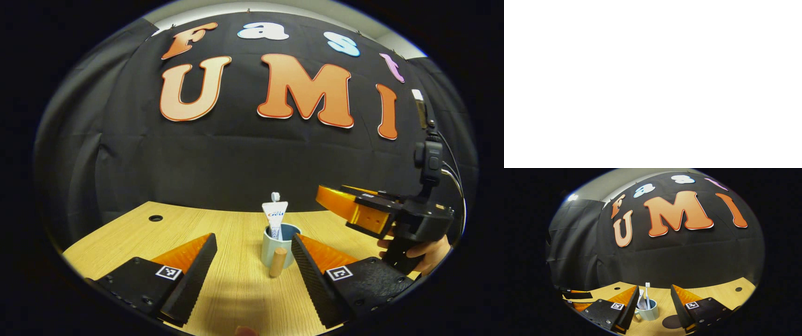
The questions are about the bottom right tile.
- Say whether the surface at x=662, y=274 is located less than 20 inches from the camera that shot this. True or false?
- true
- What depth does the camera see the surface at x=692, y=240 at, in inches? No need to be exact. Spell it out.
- thirteen inches
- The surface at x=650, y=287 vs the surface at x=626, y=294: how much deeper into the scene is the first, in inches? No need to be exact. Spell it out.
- sixteen inches
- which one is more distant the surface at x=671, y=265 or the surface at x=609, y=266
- the surface at x=609, y=266
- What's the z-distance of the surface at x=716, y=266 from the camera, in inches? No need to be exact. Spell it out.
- eleven inches
